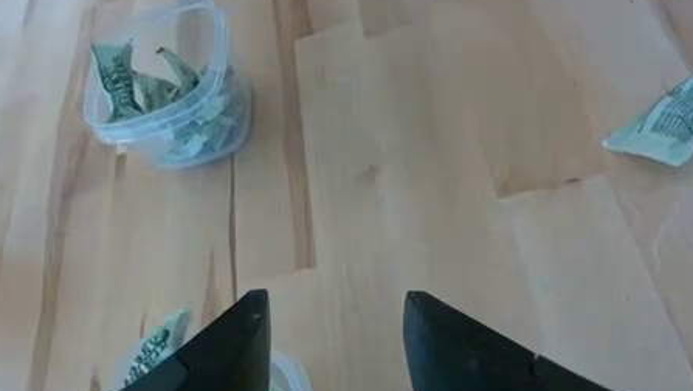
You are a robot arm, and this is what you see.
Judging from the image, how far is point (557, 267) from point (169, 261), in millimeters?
My estimate is 191 mm.
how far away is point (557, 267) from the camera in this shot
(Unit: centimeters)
21.1 cm.
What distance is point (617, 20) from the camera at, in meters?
The depth is 0.259 m.
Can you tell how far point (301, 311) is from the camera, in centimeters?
It's 23.2 cm away.
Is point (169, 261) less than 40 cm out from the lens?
Yes.
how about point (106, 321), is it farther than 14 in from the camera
No.
